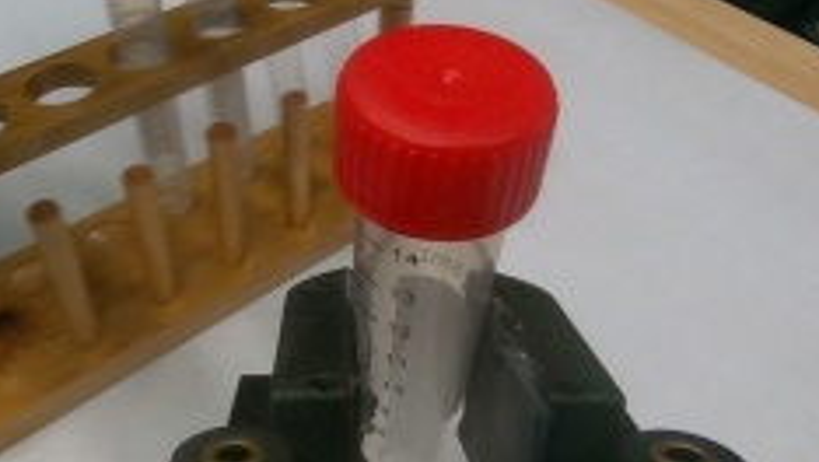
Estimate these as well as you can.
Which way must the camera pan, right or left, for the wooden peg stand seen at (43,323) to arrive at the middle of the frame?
left
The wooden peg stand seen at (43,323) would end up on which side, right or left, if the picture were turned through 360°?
left
